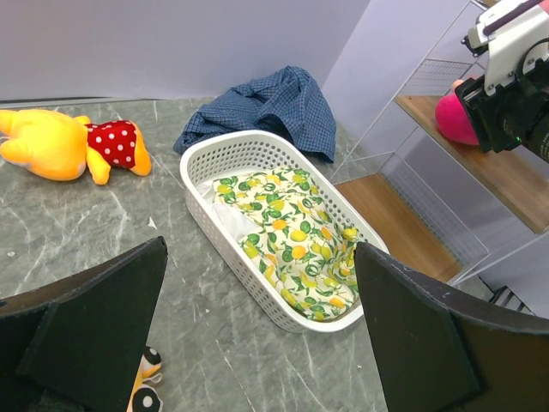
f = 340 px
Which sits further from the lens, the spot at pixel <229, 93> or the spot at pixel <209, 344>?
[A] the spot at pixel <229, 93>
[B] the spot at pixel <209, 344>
[A] the spot at pixel <229, 93>
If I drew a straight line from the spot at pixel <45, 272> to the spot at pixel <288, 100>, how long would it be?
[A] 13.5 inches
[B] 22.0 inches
[B] 22.0 inches
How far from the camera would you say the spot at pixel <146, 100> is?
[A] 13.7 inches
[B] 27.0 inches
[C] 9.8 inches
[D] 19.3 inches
[B] 27.0 inches
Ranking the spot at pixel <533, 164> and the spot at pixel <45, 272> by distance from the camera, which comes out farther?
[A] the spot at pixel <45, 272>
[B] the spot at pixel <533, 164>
[B] the spot at pixel <533, 164>
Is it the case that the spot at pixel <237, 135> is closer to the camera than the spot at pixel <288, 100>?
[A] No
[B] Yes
[B] Yes
